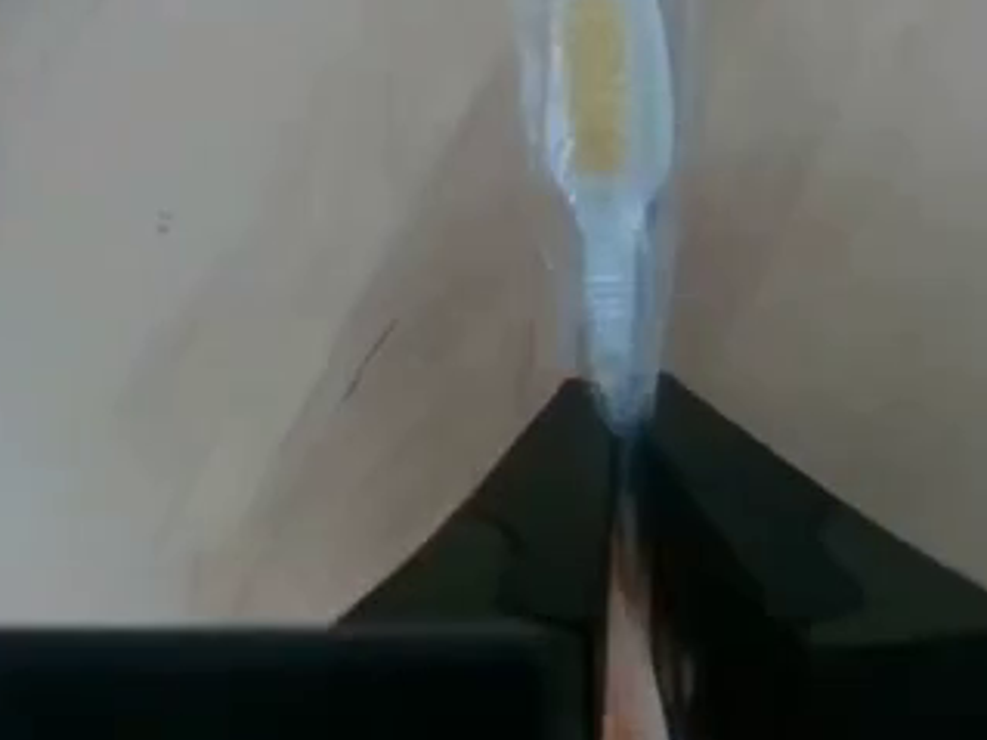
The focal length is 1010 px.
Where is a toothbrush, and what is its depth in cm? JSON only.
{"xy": [611, 128], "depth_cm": 10.8}
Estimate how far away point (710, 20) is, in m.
0.108
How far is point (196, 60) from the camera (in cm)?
12.2
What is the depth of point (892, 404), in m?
0.105
